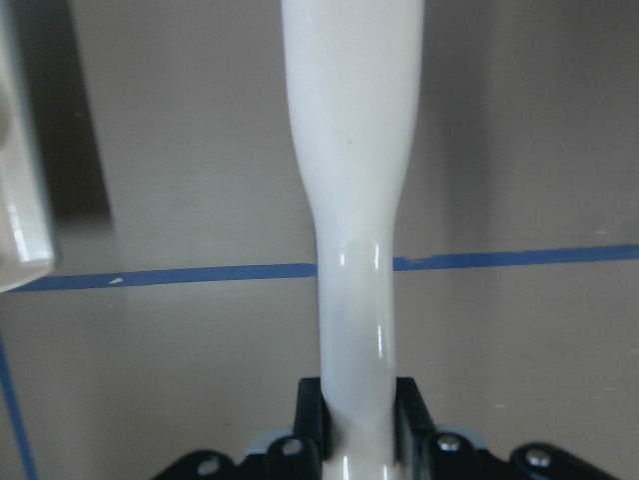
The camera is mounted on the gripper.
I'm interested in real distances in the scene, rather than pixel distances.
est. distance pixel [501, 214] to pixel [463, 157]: 4.4 cm
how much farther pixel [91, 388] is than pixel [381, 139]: 20.9 cm
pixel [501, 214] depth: 29.3 cm
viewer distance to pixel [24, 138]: 29.1 cm
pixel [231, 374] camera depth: 33.2 cm
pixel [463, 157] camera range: 28.5 cm
